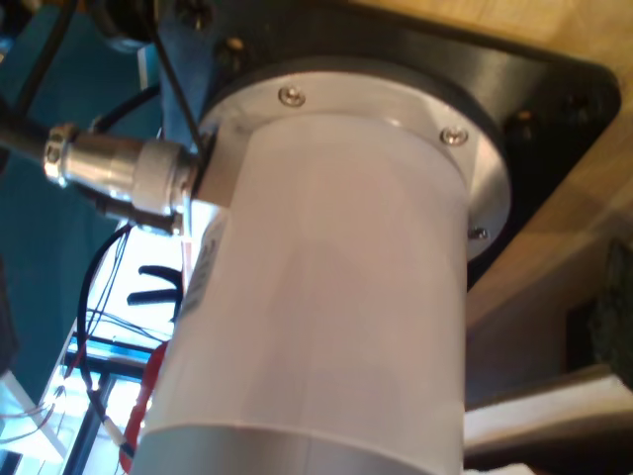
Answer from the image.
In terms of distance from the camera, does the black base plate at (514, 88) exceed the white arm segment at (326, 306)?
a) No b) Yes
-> b)
